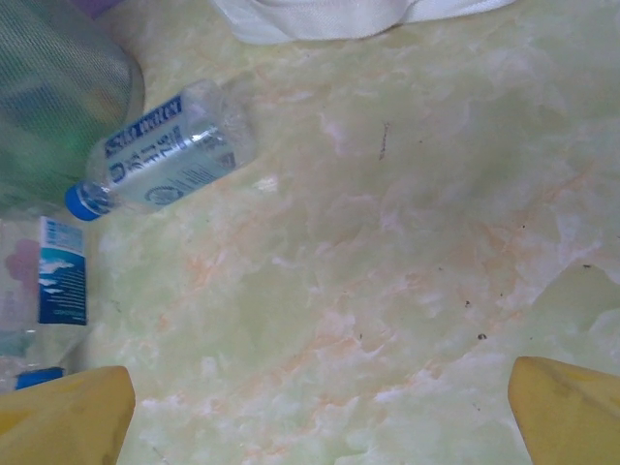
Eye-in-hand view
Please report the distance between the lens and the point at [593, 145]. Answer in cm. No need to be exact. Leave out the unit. 20
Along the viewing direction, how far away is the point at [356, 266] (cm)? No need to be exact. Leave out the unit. 24
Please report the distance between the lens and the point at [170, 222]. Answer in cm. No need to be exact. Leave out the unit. 31
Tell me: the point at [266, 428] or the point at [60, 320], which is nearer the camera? point at [266, 428]
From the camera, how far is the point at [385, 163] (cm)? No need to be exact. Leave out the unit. 25
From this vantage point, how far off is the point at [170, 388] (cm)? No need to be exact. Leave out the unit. 27
